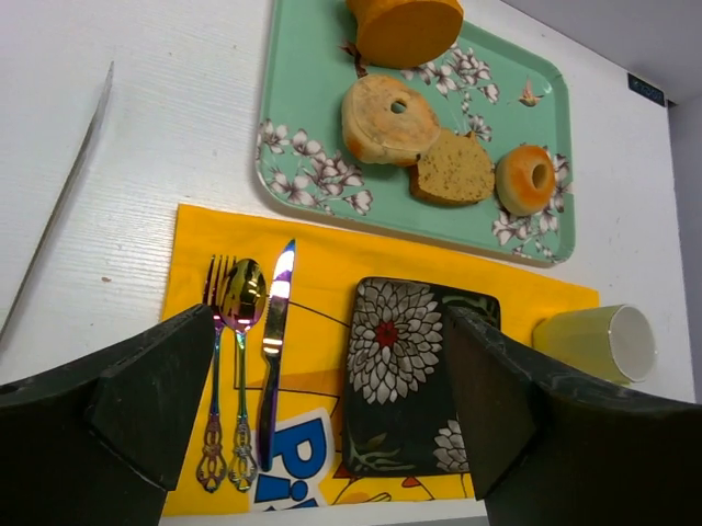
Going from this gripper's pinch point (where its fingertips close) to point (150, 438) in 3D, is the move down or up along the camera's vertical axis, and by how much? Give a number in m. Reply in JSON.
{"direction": "down", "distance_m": 0.025}

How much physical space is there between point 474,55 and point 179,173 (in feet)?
1.411

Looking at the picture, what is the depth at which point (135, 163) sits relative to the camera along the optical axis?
1.255 feet

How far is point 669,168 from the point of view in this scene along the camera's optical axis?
2.482 feet

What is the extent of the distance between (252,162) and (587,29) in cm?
60.3

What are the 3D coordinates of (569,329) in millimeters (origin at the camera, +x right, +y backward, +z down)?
(263, -495, 72)

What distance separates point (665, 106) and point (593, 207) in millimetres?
327

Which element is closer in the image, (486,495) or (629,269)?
(486,495)

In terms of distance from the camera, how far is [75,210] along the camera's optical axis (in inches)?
14.04

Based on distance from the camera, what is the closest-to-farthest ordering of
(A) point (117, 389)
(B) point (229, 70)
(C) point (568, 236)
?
1. (A) point (117, 389)
2. (B) point (229, 70)
3. (C) point (568, 236)

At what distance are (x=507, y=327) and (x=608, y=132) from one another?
0.410 meters

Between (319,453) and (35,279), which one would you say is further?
(319,453)

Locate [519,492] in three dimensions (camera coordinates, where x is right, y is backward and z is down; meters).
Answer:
(0.036, -0.086, 0.046)

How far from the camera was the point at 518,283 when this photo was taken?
54.3cm

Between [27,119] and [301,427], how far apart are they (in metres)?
0.356

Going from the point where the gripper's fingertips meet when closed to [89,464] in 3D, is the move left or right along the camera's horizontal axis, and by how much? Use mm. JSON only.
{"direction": "left", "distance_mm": 42}

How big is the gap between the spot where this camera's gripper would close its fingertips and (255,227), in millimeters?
280

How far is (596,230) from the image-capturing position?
0.640m

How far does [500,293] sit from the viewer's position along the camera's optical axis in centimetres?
52.8

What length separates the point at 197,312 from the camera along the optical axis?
139 millimetres

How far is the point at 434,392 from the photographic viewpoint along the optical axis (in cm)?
46.5

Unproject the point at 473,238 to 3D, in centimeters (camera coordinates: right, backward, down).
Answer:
(16.1, -53.1, -3.6)

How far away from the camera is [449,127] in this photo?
542 millimetres

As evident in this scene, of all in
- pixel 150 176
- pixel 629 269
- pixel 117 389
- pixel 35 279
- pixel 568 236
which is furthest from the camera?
pixel 629 269

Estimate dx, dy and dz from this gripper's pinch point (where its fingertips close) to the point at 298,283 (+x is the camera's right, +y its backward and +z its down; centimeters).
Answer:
(-3.8, -27.5, -0.1)

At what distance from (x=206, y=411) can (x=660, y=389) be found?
629 millimetres

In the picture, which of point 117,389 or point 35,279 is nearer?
point 117,389
